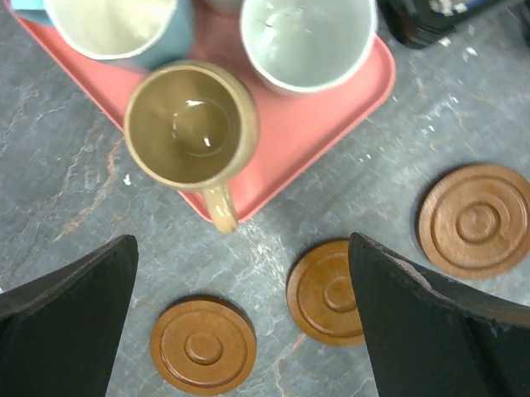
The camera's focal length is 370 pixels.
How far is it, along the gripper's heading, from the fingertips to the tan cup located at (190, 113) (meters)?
~0.187 m
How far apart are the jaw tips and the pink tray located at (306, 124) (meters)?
~0.210 m
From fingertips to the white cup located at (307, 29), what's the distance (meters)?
~0.239 m
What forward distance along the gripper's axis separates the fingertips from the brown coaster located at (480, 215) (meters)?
~0.117 m
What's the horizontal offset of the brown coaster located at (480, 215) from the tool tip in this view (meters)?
0.220 m right
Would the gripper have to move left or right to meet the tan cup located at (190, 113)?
left
